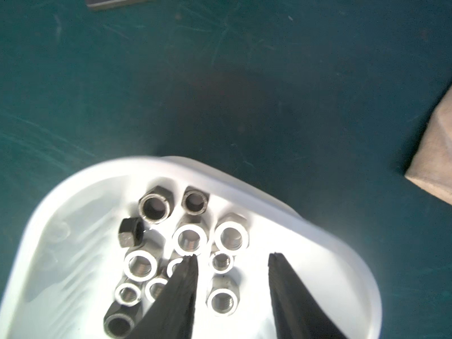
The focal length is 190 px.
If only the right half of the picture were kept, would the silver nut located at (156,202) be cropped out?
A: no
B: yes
B
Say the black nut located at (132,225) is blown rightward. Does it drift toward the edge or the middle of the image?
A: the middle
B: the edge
A
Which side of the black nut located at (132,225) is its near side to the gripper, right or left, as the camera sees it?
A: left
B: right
B
